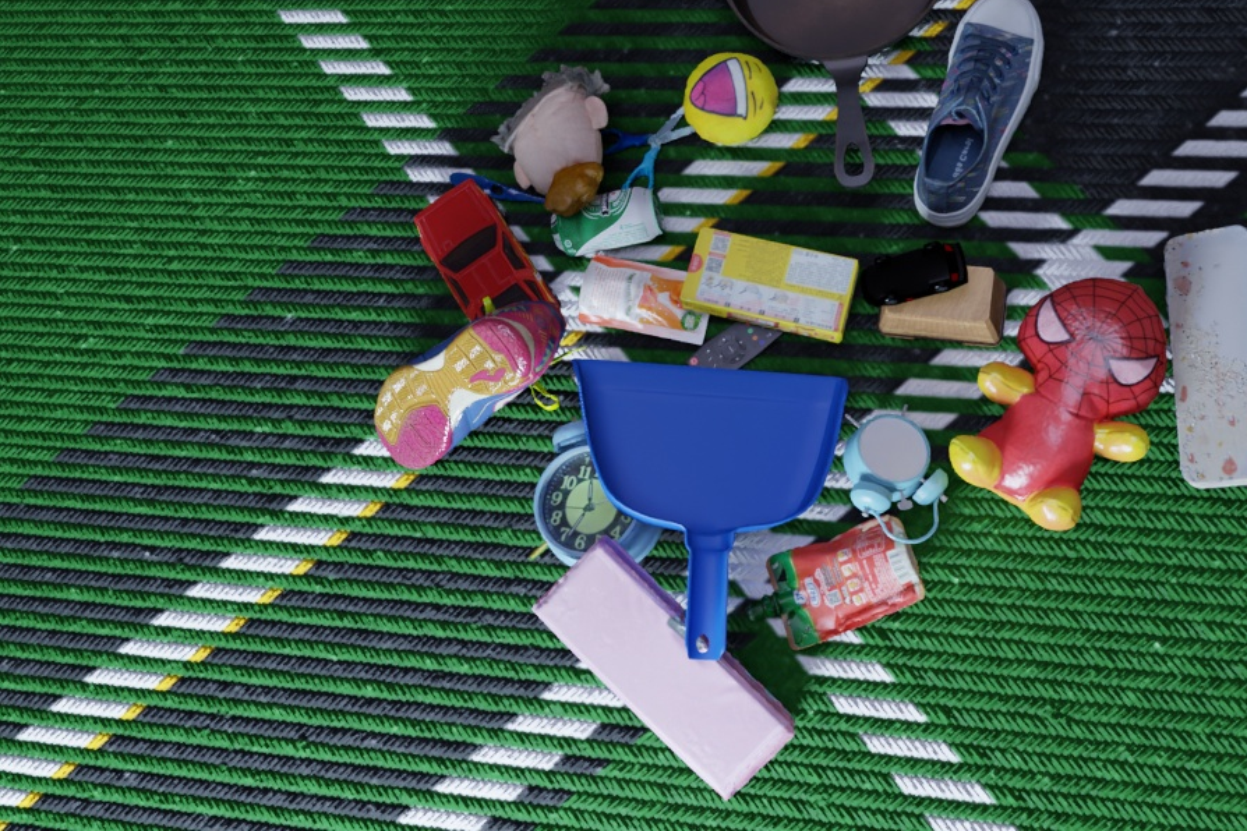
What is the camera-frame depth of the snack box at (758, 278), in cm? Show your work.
Edge pixels: (689, 264), (851, 299)
Real size parallel to the image plane ≈ 15.3 cm
Size in the image = √((851 - 689)² + (299 - 264)²) = 166 px
Focal length ≈ 1280 px
Distance = focal length × real size / size in the image = 1280 × 15.3 / 166 = 118.0 cm
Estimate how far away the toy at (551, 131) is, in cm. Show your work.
Edge pixels: (565, 65), (565, 216)
Real size parallel to the image plane ≈ 14.4 cm
Size in the image = 216 - 65 = 151 px
Distance = focal length × real size / size in the image = 1280 × 14.4 / 151 = 122.1 cm
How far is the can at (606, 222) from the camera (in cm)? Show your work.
Edge pixels: (552, 237), (658, 210)
Real size parallel to the image plane ≈ 10.3 cm
Size in the image = √((658 - 552)² + (237 - 210)²) = 109 px
Distance = focal length × real size / size in the image = 1280 × 10.3 / 109 = 121.0 cm
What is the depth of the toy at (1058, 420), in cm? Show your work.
Edge pixels: (1138, 285), (970, 484)
Real size parallel to the image plane ≈ 21.9 cm
Size in the image = √((1138 - 970)² + (484 - 285)²) = 260 px
Distance = focal length × real size / size in the image = 1280 × 21.9 / 260 = 107.8 cm
